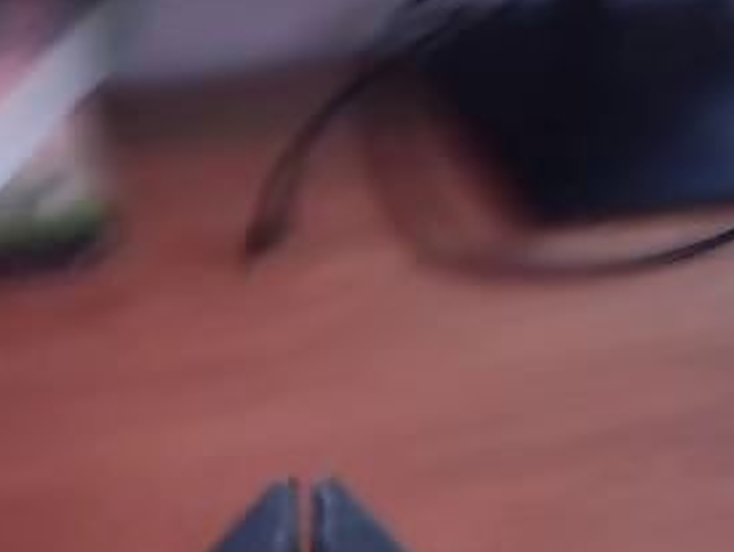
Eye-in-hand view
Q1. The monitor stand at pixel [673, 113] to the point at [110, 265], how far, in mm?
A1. Approximately 264 millimetres.

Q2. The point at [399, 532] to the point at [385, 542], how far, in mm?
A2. Approximately 244 millimetres.

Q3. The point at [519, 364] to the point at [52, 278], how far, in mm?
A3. Approximately 172 millimetres.

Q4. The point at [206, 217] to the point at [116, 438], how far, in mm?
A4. Approximately 127 millimetres.

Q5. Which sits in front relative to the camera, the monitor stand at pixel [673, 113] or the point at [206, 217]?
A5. The point at [206, 217].

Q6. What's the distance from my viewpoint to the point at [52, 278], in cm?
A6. Approximately 43.9 centimetres.

